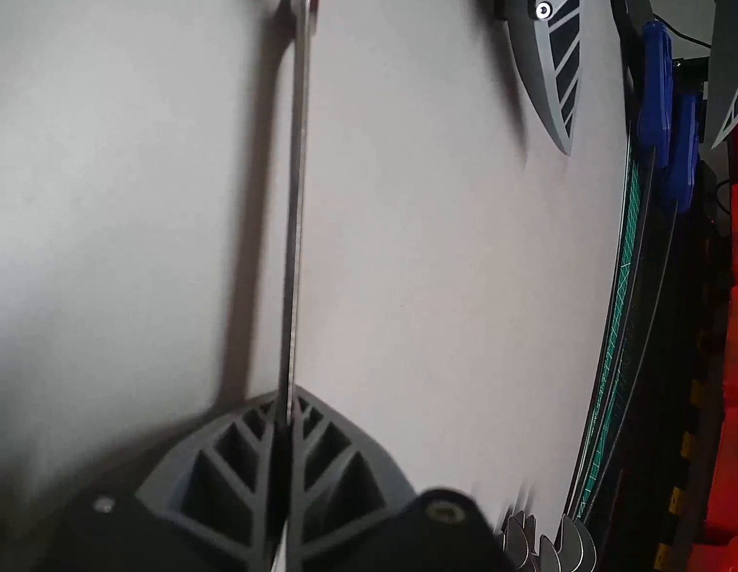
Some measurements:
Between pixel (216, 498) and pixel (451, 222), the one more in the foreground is pixel (216, 498).
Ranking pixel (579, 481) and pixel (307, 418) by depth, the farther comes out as pixel (579, 481).
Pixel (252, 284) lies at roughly 10.7 centimetres from the camera.
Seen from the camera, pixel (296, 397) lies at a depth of 10.7 centimetres.
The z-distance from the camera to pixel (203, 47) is 9.4 centimetres.
